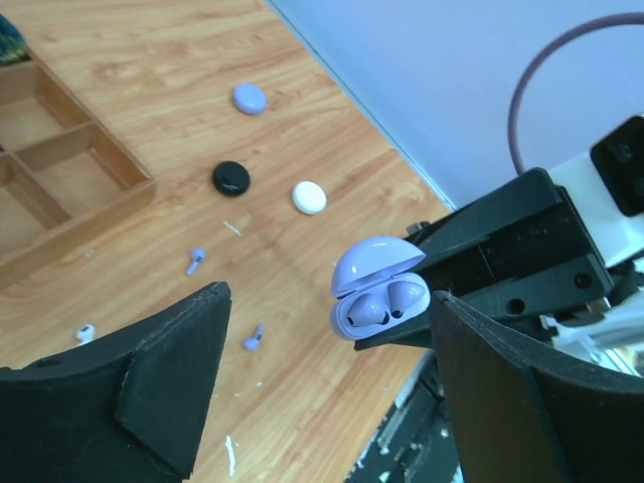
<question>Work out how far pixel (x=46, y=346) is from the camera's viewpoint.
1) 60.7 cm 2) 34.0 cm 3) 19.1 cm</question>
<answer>2)</answer>
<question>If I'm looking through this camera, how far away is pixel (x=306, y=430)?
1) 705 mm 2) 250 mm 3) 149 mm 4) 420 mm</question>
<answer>4)</answer>
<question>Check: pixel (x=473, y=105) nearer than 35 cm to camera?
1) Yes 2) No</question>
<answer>2)</answer>
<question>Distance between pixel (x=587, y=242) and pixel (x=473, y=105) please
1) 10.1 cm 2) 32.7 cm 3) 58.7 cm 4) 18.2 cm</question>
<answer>3)</answer>
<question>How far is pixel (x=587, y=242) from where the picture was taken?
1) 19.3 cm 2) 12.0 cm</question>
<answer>1)</answer>
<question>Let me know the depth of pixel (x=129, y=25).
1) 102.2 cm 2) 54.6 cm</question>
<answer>2)</answer>
